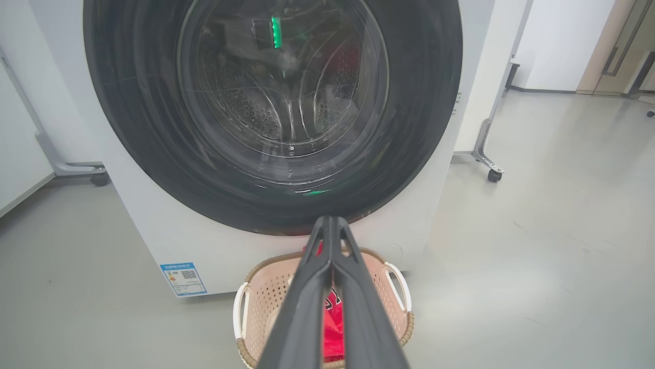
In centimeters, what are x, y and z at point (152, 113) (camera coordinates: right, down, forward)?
(-23.1, -8.8, 31.7)

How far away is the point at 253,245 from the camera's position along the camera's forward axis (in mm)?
490

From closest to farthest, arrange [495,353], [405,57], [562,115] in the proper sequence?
[405,57]
[495,353]
[562,115]

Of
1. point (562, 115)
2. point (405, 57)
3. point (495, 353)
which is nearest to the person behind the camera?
point (405, 57)

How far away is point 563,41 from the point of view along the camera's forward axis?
2.279 m

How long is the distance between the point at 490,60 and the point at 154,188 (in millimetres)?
1146

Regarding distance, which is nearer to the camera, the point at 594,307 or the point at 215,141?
the point at 215,141

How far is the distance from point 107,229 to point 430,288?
952mm

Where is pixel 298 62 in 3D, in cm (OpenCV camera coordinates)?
(-4.5, -17.6, 36.7)

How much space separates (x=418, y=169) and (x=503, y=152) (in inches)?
47.52

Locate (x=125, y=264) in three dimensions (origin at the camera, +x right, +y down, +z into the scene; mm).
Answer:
(-540, 220, 638)

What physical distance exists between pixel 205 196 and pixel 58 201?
3.086ft

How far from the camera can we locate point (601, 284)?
620 mm

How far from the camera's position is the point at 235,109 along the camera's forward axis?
1.284 feet

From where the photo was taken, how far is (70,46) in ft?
0.894

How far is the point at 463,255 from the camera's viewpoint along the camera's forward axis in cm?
70.2

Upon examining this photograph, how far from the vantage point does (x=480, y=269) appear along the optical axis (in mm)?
662

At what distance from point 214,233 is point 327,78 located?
0.341 meters

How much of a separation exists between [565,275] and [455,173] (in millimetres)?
542

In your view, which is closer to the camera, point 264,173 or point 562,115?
point 264,173

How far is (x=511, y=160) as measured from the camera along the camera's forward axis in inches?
48.36

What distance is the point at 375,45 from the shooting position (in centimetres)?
34.1

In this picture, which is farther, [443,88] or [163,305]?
[163,305]
